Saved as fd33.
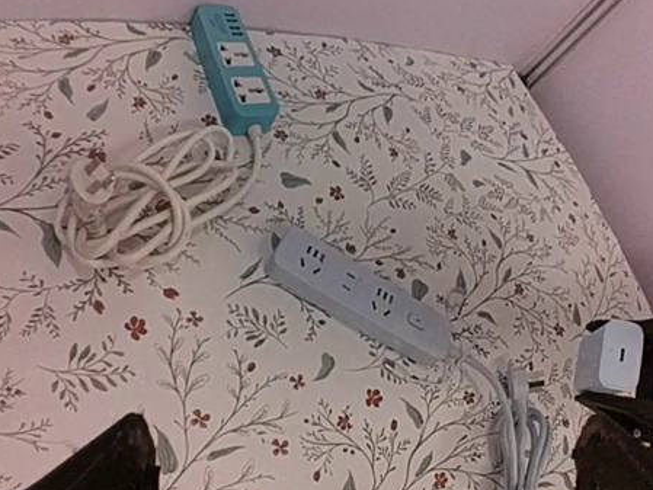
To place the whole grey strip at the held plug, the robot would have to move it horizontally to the right in the image.
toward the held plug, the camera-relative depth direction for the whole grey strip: closer
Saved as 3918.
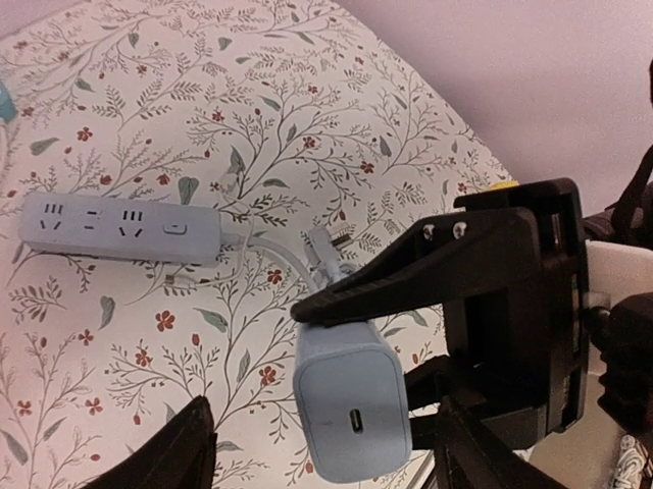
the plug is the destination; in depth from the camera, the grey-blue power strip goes closer
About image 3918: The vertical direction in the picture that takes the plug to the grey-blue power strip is up.
